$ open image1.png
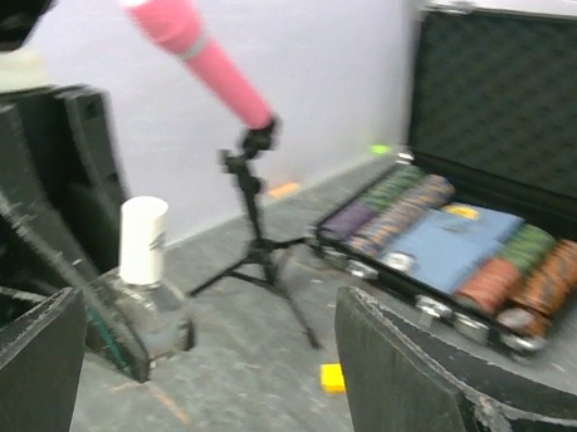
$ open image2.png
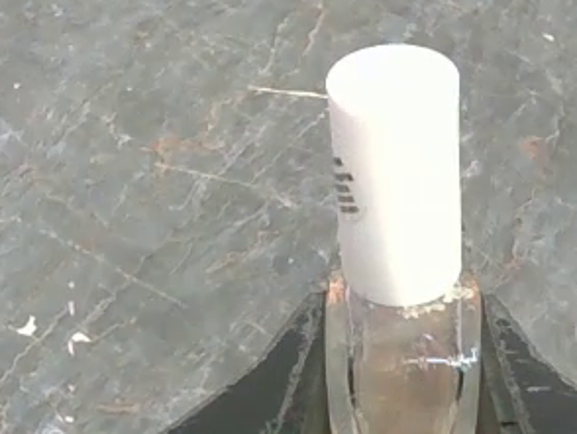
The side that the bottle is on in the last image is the right.
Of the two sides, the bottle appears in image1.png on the left.
